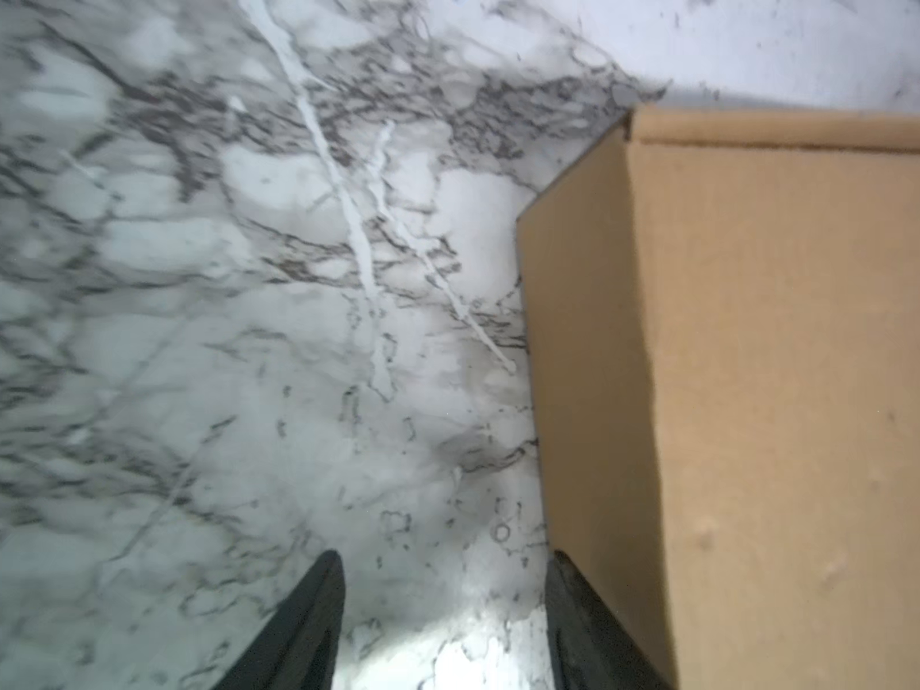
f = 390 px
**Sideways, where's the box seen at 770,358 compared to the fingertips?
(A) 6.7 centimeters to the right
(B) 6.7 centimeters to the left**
A

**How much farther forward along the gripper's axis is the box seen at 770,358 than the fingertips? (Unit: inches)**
0.3 inches

